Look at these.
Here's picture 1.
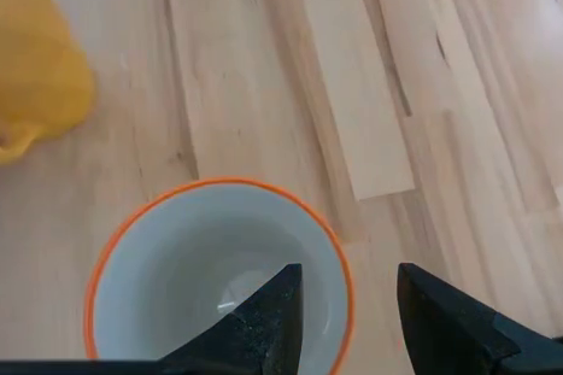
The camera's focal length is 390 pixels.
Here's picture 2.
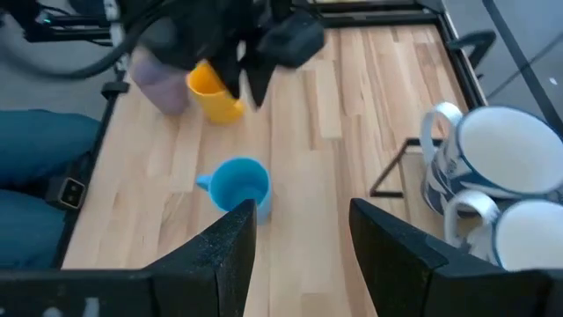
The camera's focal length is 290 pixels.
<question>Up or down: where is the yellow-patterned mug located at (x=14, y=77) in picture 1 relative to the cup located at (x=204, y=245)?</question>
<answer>up</answer>
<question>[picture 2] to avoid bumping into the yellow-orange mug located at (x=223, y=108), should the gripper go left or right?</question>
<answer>right</answer>
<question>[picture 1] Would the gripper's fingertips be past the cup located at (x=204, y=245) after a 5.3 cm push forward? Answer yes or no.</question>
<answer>yes</answer>
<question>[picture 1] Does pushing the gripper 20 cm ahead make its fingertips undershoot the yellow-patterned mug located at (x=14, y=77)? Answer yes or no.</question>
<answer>no</answer>
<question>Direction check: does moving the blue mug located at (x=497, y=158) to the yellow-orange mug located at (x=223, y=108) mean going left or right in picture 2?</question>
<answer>left</answer>
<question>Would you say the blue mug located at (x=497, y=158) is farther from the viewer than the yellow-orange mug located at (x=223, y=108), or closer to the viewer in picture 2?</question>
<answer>closer</answer>
